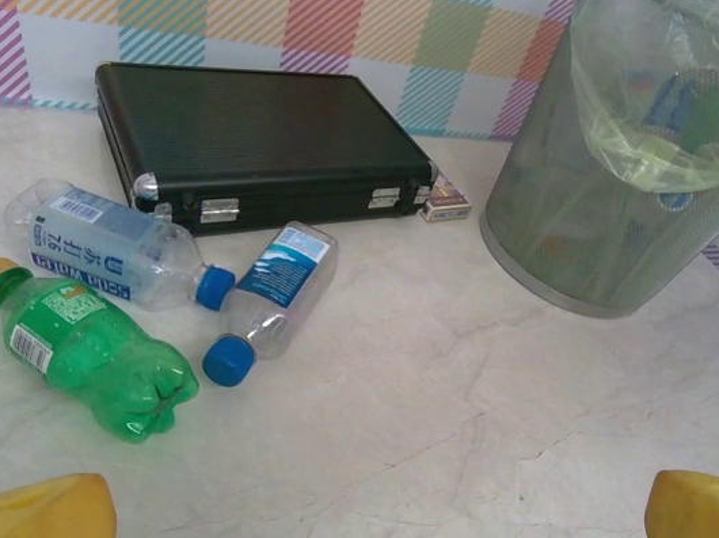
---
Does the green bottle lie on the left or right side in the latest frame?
left
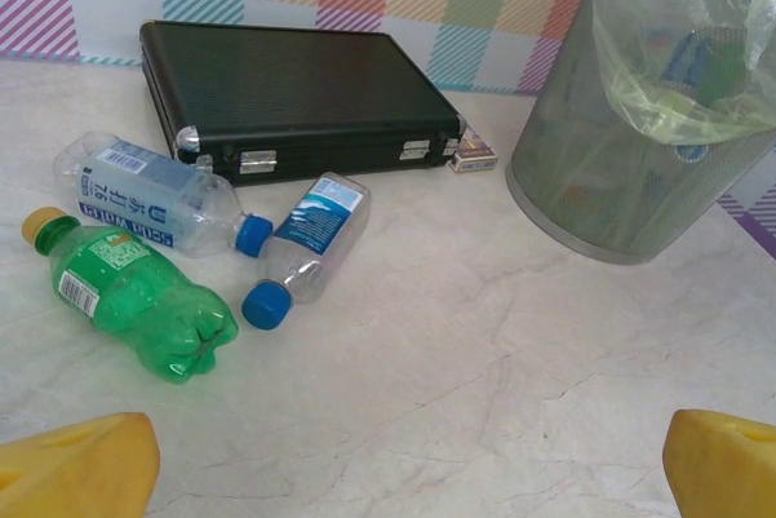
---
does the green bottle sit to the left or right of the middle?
left
